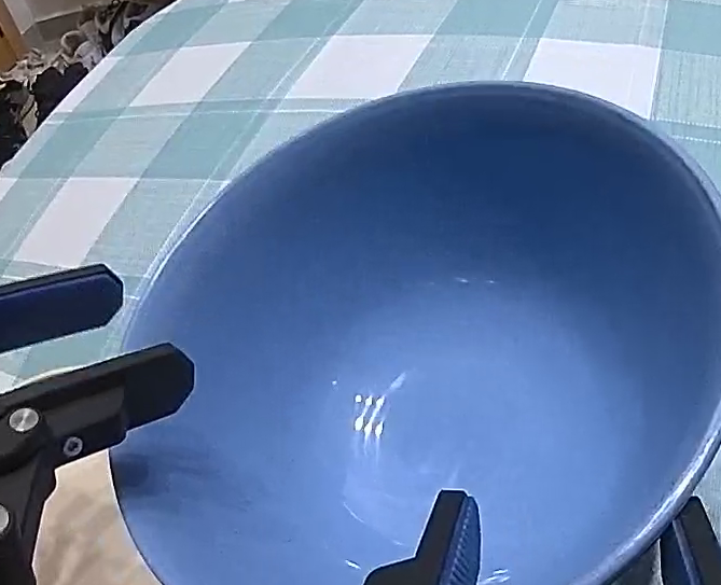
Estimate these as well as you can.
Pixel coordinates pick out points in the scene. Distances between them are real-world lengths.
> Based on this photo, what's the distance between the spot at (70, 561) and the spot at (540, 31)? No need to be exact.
about 397 millimeters
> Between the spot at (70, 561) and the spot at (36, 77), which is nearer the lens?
the spot at (70, 561)
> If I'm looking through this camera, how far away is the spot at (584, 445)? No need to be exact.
about 174 millimeters
